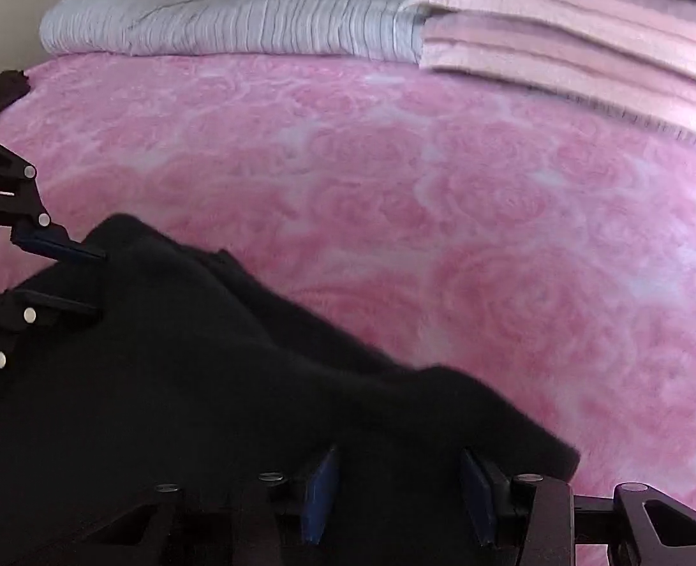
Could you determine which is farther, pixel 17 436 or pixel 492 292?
pixel 492 292

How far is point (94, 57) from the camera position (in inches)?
33.29

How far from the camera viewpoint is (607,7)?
492 millimetres

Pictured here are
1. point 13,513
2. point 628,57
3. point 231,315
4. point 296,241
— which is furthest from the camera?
point 628,57

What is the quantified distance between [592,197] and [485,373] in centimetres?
24.5

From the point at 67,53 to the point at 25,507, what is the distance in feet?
3.64

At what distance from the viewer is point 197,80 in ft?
2.12

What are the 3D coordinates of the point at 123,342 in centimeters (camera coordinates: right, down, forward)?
(-10.1, 2.4, 19.8)

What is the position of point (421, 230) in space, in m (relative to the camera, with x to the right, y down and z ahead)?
(0.047, -0.035, 0.313)

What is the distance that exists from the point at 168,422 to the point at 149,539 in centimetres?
11.0

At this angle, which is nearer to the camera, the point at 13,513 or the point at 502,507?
the point at 502,507

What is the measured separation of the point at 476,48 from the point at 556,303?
51.4cm

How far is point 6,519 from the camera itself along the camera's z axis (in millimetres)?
131

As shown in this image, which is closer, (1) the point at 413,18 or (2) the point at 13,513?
(2) the point at 13,513

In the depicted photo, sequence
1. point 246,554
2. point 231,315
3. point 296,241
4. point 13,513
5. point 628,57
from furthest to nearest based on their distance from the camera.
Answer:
point 628,57 > point 296,241 > point 231,315 > point 13,513 > point 246,554

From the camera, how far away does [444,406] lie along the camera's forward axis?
0.523ft

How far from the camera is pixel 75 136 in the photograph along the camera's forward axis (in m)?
0.49

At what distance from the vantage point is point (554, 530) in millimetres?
68

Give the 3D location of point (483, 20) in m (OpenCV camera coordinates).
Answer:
(0.182, -0.383, 0.601)

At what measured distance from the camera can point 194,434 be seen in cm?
16.5

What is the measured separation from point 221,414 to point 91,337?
8.3cm

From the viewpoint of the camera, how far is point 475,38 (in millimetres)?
618

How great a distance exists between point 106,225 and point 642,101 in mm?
652
